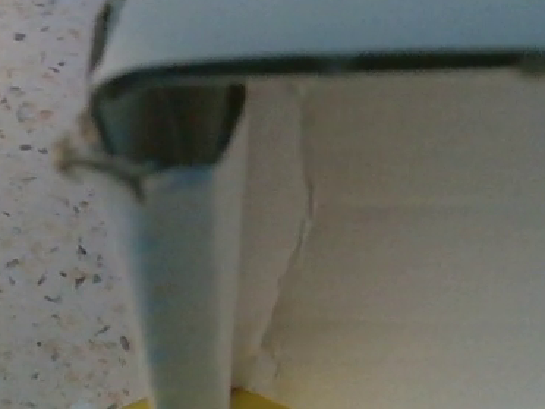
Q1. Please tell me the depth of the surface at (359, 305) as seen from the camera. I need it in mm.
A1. 111

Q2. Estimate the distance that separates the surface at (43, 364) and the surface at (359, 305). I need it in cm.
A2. 7.3

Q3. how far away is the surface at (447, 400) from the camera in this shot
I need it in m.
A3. 0.136

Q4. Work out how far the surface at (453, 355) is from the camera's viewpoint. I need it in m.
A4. 0.125

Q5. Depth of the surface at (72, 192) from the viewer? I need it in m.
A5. 0.141

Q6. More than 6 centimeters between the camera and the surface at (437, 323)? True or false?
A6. True.

